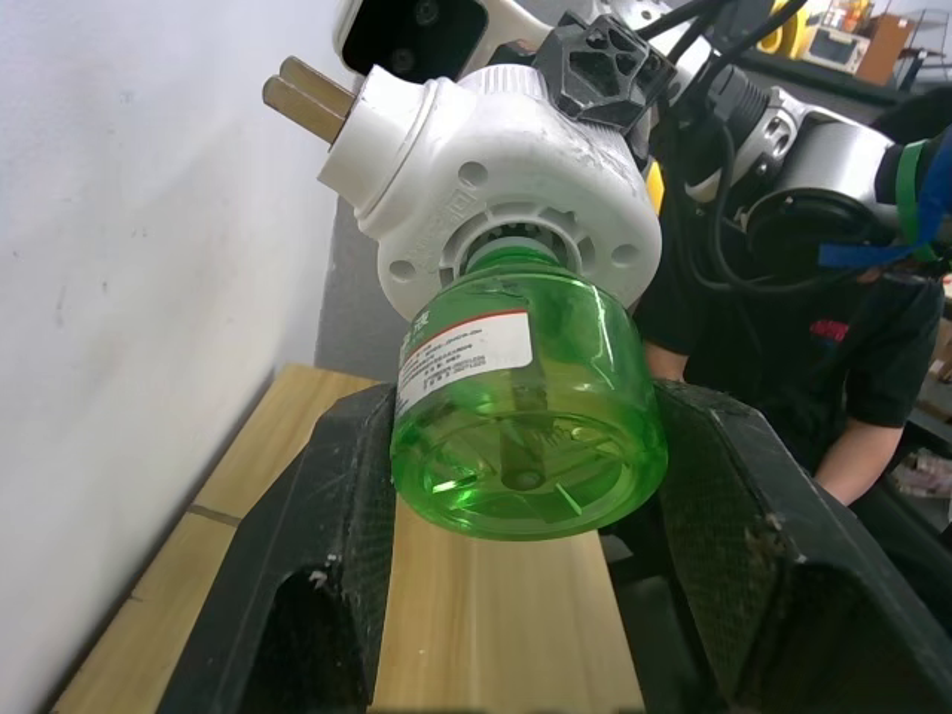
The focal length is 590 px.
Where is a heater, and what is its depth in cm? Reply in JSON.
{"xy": [506, 179], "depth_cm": 10.9}
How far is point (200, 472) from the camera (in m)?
0.423
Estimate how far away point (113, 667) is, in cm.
28.5
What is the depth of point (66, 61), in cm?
21.0
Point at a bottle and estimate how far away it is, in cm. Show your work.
Location: (527, 433)
Edge pixels: (397, 394), (652, 394)
Size in the image = 652 - 397 = 255 px
Actual size ≈ 3.7 cm
Depth = focal length × actual size / size in the image = 590 × 3.7 / 255 = 8.6 cm
